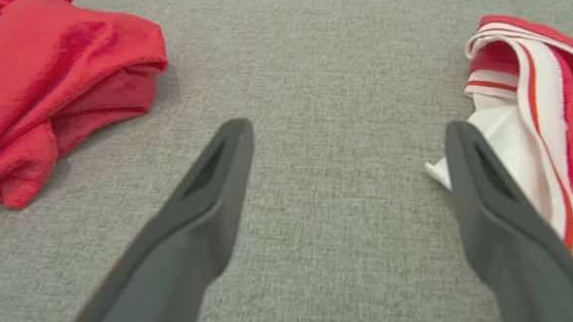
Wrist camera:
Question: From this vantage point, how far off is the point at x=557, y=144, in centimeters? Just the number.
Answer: 17.2

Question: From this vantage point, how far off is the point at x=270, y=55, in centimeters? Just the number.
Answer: 27.1

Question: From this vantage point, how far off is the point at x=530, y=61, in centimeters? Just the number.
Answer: 19.2

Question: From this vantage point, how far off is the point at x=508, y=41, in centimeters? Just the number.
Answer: 20.9

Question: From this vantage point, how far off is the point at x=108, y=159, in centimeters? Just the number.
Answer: 22.8

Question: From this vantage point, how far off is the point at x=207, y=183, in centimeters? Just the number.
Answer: 9.0

